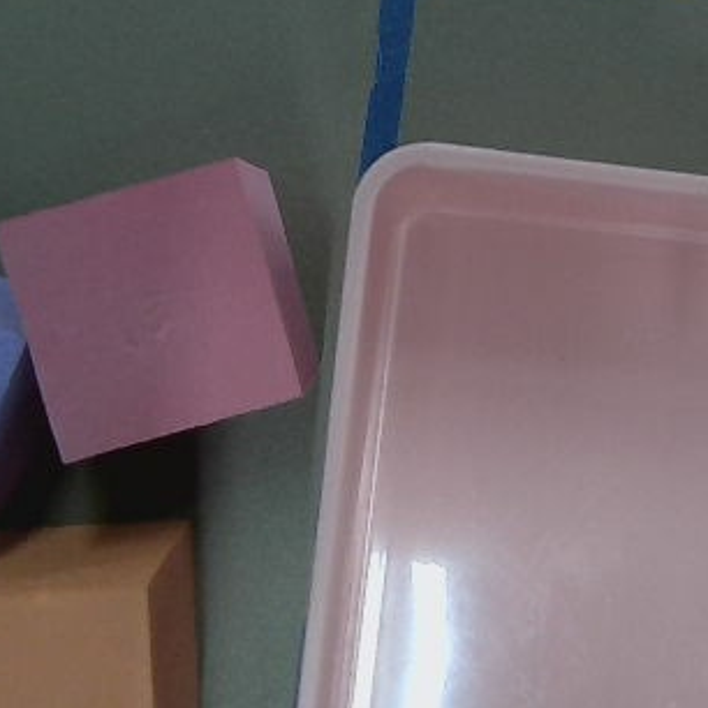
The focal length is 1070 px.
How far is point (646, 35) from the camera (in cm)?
30.9
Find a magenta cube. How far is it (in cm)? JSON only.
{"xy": [158, 288], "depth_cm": 24.4}
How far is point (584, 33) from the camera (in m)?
0.308
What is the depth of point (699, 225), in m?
0.297
